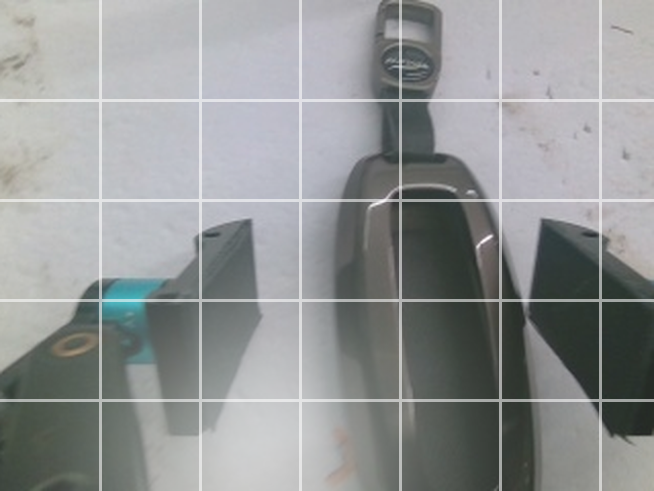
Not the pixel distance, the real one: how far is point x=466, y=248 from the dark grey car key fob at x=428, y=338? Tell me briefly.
My estimate is 0.9 inches.
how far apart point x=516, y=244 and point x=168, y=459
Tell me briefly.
About 3.7 inches, straight-line.
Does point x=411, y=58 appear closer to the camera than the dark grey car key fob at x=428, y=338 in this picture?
nope
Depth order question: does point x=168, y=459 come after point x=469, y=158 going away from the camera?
nope
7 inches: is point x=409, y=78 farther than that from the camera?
nope
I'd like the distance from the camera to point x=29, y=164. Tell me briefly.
That's 4.5 inches.
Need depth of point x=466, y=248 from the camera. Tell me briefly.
Close to 3.8 inches.
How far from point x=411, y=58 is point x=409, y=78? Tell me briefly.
Approximately 0.3 inches.
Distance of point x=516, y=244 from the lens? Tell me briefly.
4.4 inches.
